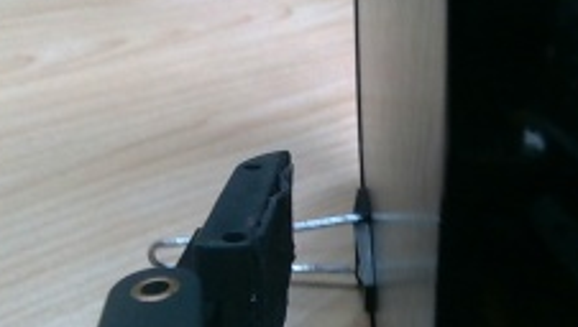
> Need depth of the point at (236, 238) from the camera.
0.08 m
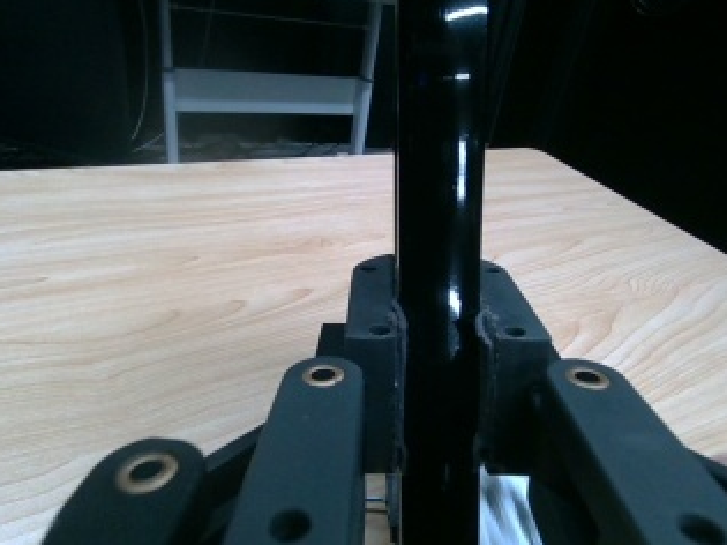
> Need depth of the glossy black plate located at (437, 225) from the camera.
0.08 m
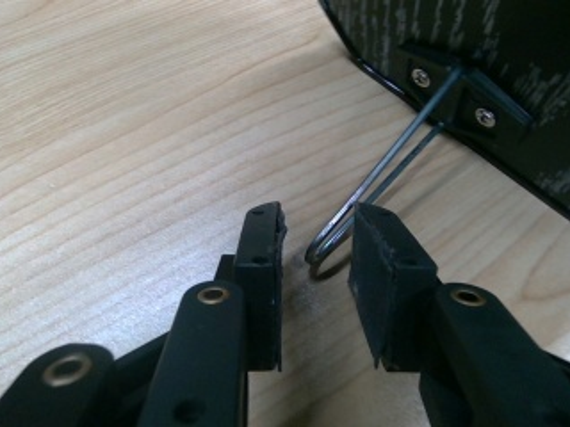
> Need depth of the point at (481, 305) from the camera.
0.07 m
